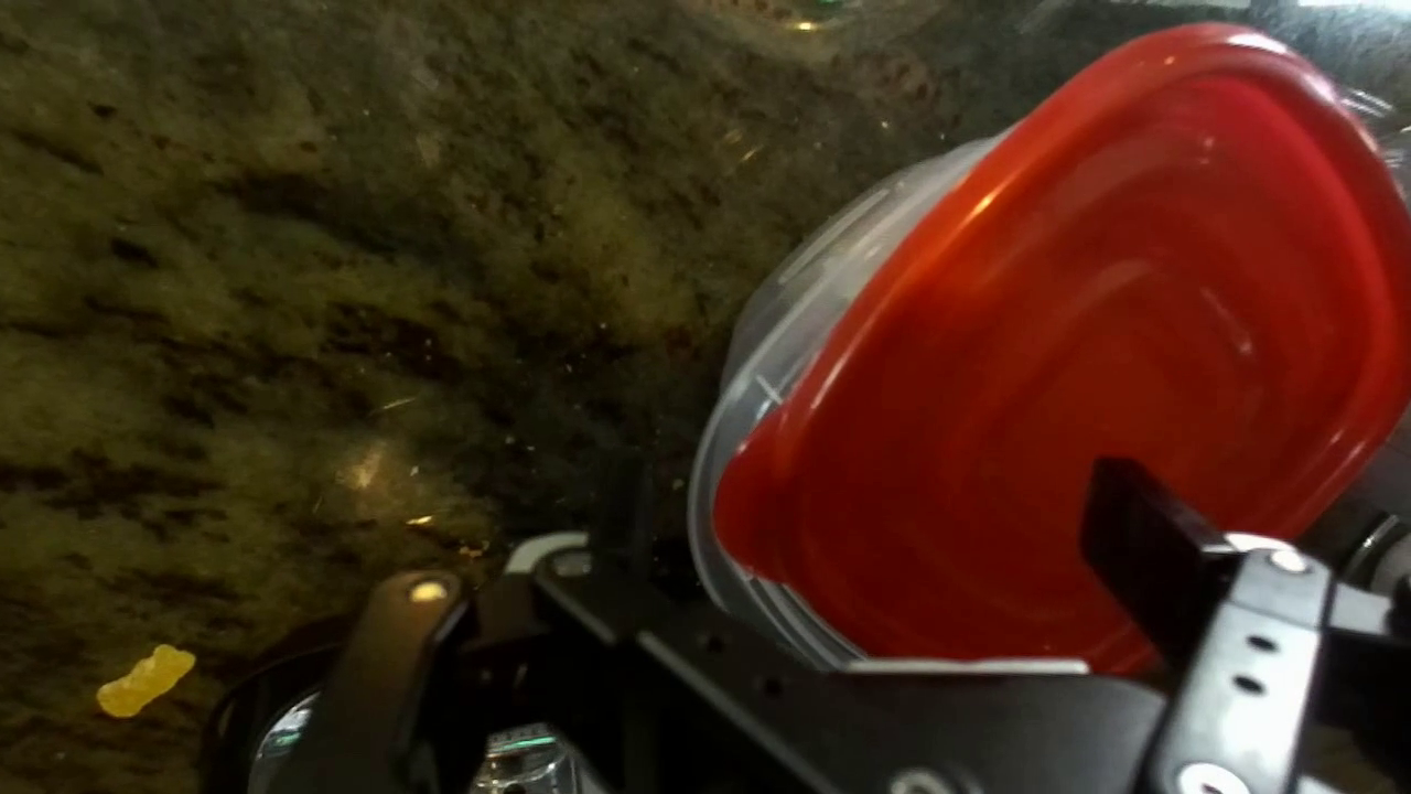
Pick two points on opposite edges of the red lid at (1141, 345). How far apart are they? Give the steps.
Real span ≈ 15.4 cm
Endpoints: (849, 638), (1359, 128)
Apparent span = sqrt((1359 - 849)^2 + (638 - 128)^2) = 721 px
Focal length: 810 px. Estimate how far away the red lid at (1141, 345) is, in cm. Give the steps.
Distance = focal length * real span / apparent span = 810 * 15.4 / 721 = 17.3 cm
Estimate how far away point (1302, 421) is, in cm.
20.9
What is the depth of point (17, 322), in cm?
20.2
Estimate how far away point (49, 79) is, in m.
0.182
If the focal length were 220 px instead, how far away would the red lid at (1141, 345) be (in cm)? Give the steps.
Distance = focal length * real span / apparent span = 220 * 15.4 / 721 = 4.7 cm
